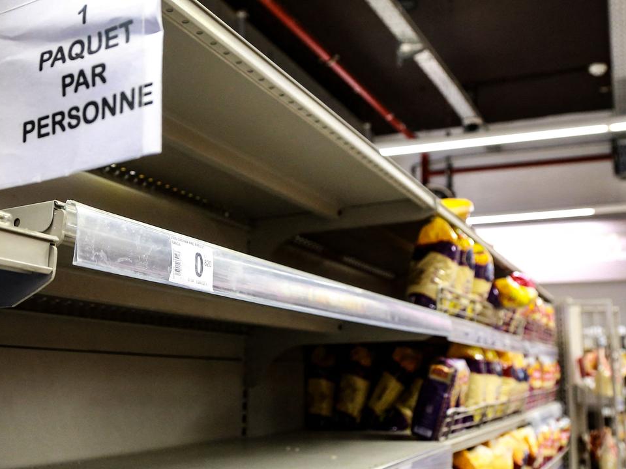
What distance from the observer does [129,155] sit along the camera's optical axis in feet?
2.55

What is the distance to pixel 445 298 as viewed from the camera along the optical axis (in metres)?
2.15

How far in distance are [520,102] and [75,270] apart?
645 centimetres

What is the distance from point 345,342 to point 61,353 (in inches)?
37.8

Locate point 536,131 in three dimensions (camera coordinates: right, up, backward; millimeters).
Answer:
(1695, 785, -4900)

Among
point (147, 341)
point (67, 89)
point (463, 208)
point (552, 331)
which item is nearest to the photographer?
point (67, 89)

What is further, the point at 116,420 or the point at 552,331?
the point at 552,331

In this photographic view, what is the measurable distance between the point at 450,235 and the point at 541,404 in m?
2.19

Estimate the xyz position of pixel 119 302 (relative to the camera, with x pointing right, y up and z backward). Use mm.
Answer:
(-395, -140, -1371)

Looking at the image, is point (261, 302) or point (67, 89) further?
point (261, 302)

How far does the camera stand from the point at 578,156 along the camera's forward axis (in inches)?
292

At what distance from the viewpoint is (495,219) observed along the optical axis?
24.4ft

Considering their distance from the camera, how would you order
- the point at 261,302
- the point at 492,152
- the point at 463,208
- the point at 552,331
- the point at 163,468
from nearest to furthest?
1. the point at 261,302
2. the point at 163,468
3. the point at 463,208
4. the point at 552,331
5. the point at 492,152

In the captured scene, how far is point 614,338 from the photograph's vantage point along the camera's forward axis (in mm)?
4508

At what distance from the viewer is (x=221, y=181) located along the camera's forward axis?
1.85 meters

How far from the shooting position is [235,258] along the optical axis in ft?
3.38

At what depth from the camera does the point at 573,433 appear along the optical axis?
14.6ft

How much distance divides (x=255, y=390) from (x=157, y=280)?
1.42 metres

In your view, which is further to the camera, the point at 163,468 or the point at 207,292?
the point at 163,468

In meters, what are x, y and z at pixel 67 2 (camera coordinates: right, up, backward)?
(-0.33, 0.31, -0.90)

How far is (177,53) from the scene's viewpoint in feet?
3.75

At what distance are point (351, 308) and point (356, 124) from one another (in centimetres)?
568

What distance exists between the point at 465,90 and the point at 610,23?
2.00m
